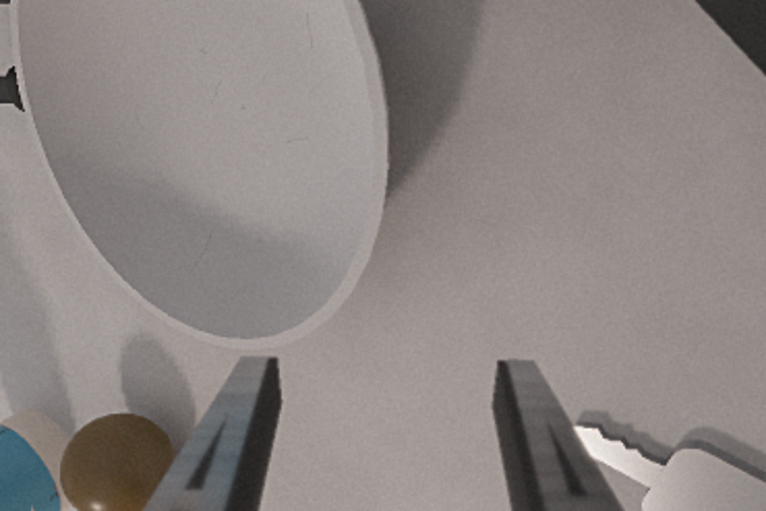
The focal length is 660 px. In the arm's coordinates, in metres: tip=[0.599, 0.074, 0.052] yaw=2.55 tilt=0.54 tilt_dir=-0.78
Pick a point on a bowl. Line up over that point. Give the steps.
Bowl: at (199, 83)
Where the gripper would land: (538, 246)
Offset right in the image ≈ -0.093 m
Offset up in the image ≈ 0.027 m
Image right, in the arm's axes = (cos(yaw), sin(yaw)) = (cos(2.55), sin(2.55)) = (-0.830, 0.558)
Image up, in the arm's axes = (-sin(yaw), cos(yaw)) = (-0.558, -0.830)
Move = offset right * image right + offset up * image up = -0.093 * (-0.830, 0.558) + 0.027 * (-0.558, -0.830) = (0.062, -0.074) m
New position = tip + move = (0.599, 0.074) + (0.062, -0.074) = (0.661, 0.000) m
Distance to move = sqrt(0.062^2 + (-0.074)^2) = 0.097 m
Already lined up (within 0.02 m)? 0.097 >= 0.02, so no
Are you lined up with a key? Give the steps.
Key: at (698, 493)
Where the gripper would land: (538, 246)
Offset right in the image ≈ 0.043 m
Offset up in the image ≈ -0.047 m
Image right, in the arm's axes = (cos(yaw), sin(yaw)) = (cos(2.55), sin(2.55)) = (-0.830, 0.558)
Image up, in the arm's axes = (-sin(yaw), cos(yaw)) = (-0.558, -0.830)
Move = offset right * image right + offset up * image up = 0.043 * (-0.830, 0.558) + (-0.047) * (-0.558, -0.830) = (-0.009, 0.063) m
New position = tip + move = (0.599, 0.074) + (-0.009, 0.063) = (0.590, 0.137) m
Distance to move = sqrt((-0.009)^2 + 0.063^2) = 0.064 m
Lined up (within 0.02 m)? 0.064 >= 0.02, so no
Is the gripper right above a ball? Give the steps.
Ball: at (114, 466)
Where the gripper would land: (538, 246)
Offset right in the image ≈ -0.129 m
Offset up in the image ≈ -0.097 m
Image right, in the arm's axes = (cos(yaw), sin(yaw)) = (cos(2.55), sin(2.55)) = (-0.830, 0.558)
Image up, in the arm's axes = (-sin(yaw), cos(yaw)) = (-0.558, -0.830)
Move = offset right * image right + offset up * image up = -0.129 * (-0.830, 0.558) + (-0.097) * (-0.558, -0.830) = (0.161, 0.009) m
New position = tip + move = (0.599, 0.074) + (0.161, 0.009) = (0.760, 0.083) m
Distance to move = sqrt(0.161^2 + 0.009^2) = 0.161 m
Lined up (within 0.02 m)? 0.161 >= 0.02, so no
